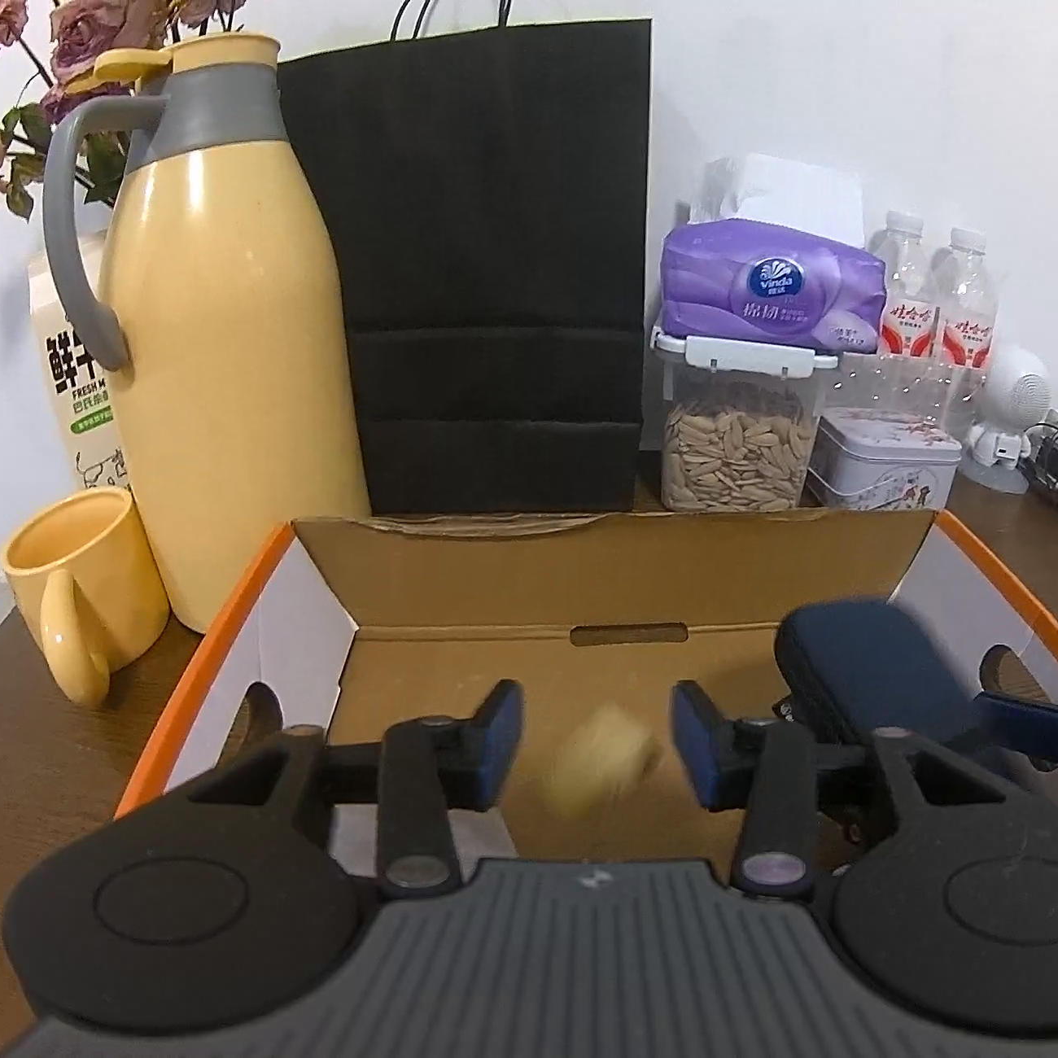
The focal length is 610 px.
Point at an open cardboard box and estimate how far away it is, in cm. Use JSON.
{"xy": [522, 579], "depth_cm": 28.0}
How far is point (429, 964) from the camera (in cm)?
4.4
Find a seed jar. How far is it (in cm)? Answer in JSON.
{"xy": [737, 440], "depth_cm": 37.4}
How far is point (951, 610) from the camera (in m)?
0.259
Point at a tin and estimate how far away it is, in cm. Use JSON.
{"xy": [888, 469], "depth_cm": 38.9}
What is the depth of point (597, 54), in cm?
26.2
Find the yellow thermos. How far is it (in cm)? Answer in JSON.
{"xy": [229, 343], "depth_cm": 22.1}
